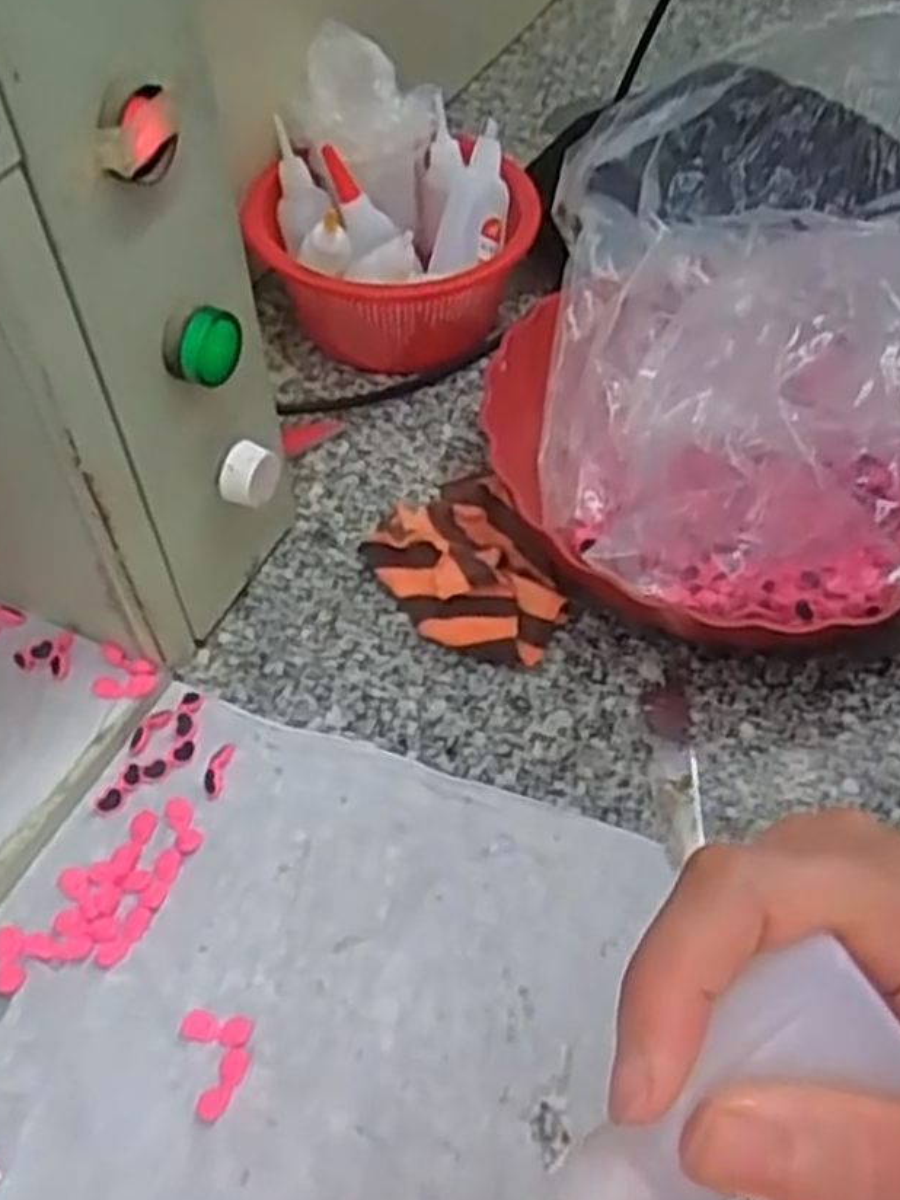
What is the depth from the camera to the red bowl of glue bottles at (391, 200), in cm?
57.9
